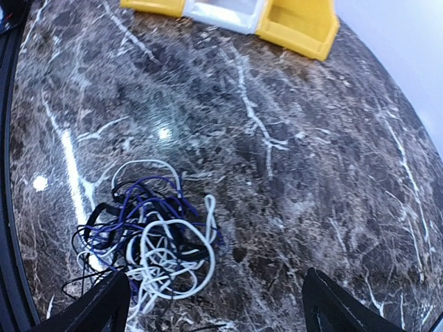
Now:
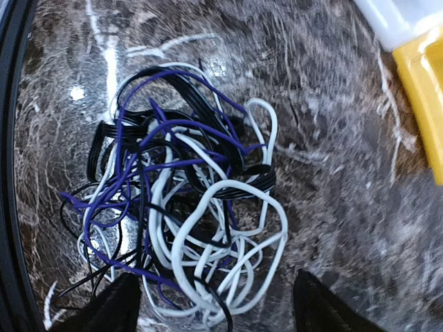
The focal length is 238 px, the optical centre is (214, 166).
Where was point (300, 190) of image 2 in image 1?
[196, 198]
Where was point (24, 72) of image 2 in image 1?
[12, 159]
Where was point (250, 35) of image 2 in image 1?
[149, 111]
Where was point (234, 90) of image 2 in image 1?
[143, 148]
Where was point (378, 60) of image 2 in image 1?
[243, 97]
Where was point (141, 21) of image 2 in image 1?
[83, 116]
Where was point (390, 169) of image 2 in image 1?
[267, 167]
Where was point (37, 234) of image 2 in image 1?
[37, 264]
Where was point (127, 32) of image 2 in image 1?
[75, 125]
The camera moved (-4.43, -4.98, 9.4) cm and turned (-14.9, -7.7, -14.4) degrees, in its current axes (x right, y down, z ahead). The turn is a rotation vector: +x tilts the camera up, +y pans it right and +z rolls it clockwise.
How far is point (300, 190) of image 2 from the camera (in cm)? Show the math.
Same point in image 1: (196, 198)
Lens distortion: small
Without the rotation = (196, 198) rotated by (14.9, 7.7, 14.4) degrees = (228, 135)
Parallax in x = 228 - 300 = -72 px
Pixels from centre = 228 - 214 = 14 px
Depth = (focal length · move right - pixels from centre · move ahead) / parallax = (238 · (-4.43) - 14 · 9.4) / (-72) = (-1054.34 - 131.6) / (-72) = -1185.94 / (-72) = 16.5 cm
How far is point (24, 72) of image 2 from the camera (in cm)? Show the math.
Same point in image 1: (12, 159)
Lens distortion: too large to triangulate
Depth by eye ≈ 15.6 cm
